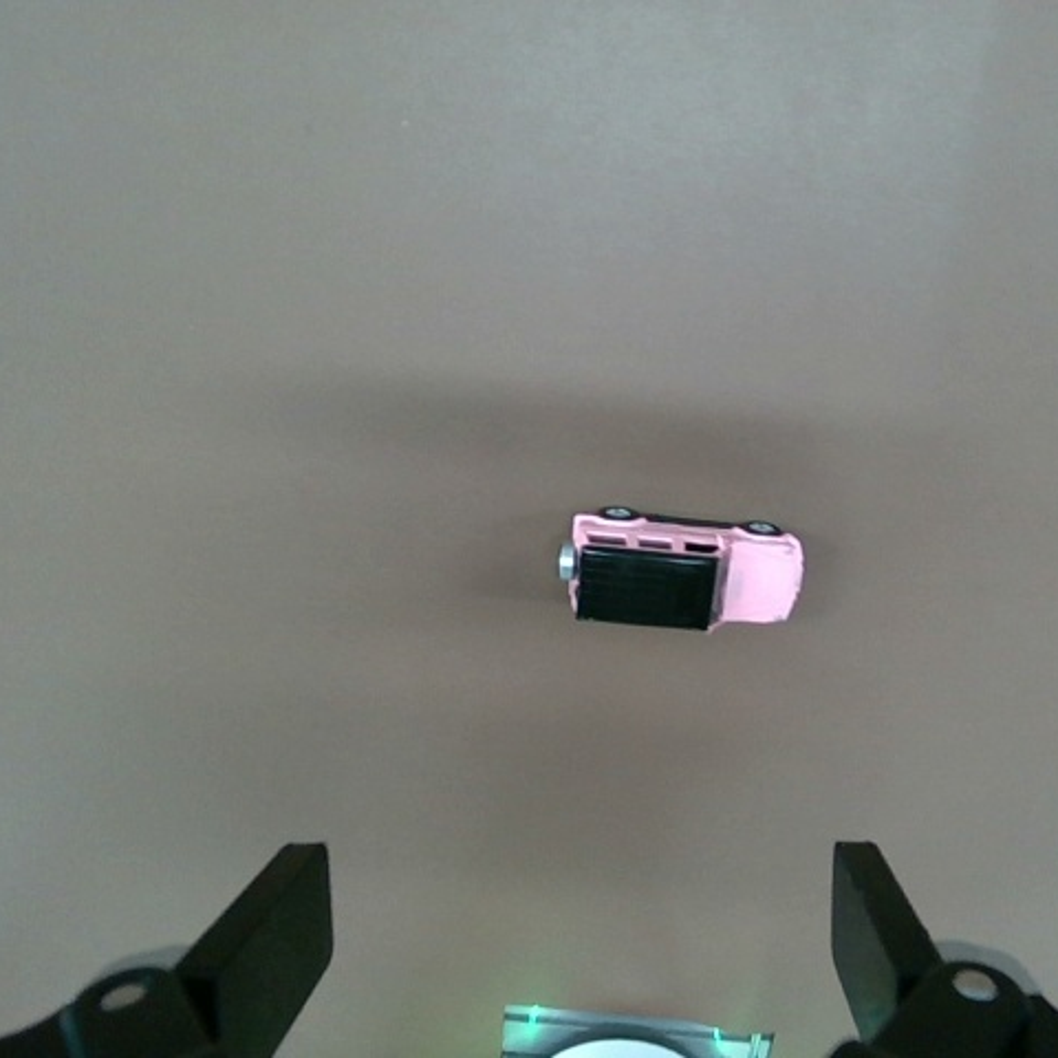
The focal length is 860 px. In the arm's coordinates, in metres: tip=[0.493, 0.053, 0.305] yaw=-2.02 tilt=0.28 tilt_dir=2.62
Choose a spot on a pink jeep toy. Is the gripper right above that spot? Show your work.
Pink jeep toy: at (633, 567)
Spot straight below the gripper: (628, 440)
Offset right in the image ≈ 0.002 m
Offset up in the image ≈ -0.053 m
Image right, in the arm's axes = (cos(yaw), sin(yaw)) = (cos(-2.02), sin(-2.02)) = (-0.434, -0.901)
Image up, in the arm's axes = (-sin(yaw), cos(yaw)) = (0.901, -0.434)
Move = offset right × image right + offset up × image up = 0.002 × (-0.434, -0.901) + (-0.053) × (0.901, -0.434) = (-0.049, 0.021) m
Target = tip + move = (0.493, 0.053) + (-0.049, 0.021) = (0.444, 0.074) m
Length of the move = √((-0.049)² + 0.021²) = 0.053 m
Lined up (within 0.02 m)? 0.053 ≥ 0.02, so no
